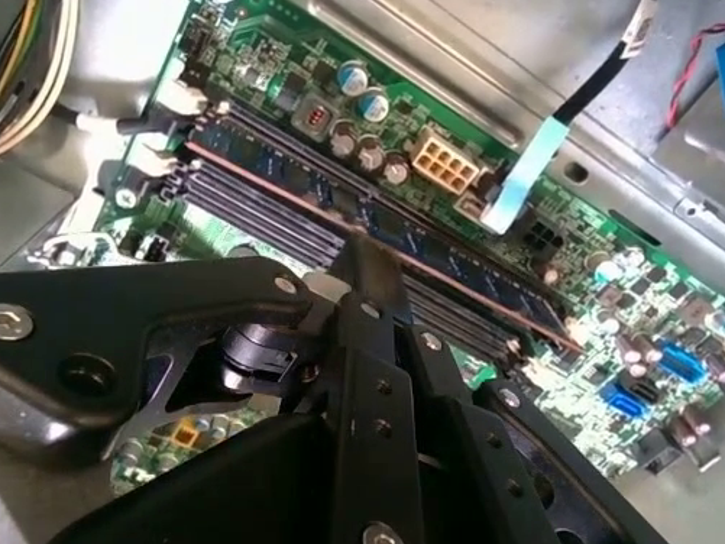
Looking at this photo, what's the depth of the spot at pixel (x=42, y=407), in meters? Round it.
The spot at pixel (x=42, y=407) lies at roughly 0.06m from the camera.
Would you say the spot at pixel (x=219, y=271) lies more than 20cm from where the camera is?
No
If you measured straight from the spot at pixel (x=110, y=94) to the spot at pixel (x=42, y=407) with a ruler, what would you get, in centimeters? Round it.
A string stretched from the spot at pixel (x=110, y=94) to the spot at pixel (x=42, y=407) would measure 14cm.
